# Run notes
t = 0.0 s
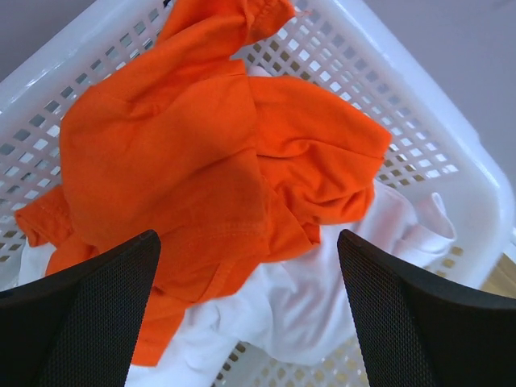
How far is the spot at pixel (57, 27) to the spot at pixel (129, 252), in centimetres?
Estimated: 19.1 cm.
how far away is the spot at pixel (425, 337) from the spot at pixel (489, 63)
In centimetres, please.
~24.0 cm
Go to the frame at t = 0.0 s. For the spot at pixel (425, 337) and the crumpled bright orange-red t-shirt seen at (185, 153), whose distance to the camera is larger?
It's the crumpled bright orange-red t-shirt seen at (185, 153).
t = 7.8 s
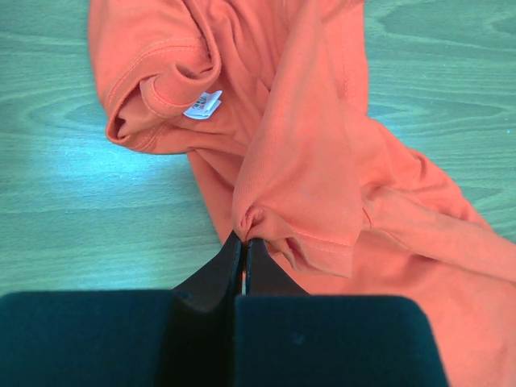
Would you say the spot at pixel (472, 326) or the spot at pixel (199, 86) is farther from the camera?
My answer is the spot at pixel (472, 326).
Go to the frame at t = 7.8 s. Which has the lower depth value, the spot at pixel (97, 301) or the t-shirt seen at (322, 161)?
the spot at pixel (97, 301)
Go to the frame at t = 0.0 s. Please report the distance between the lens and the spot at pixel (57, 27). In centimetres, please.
Somewhere near 21.5 cm.
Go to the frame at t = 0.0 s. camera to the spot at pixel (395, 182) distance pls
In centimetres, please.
It's about 25.0 cm away.
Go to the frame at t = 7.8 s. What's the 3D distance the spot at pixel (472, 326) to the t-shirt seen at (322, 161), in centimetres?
My estimate is 23.2 cm.
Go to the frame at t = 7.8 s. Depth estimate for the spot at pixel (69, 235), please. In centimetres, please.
Estimated at 22.2 cm.
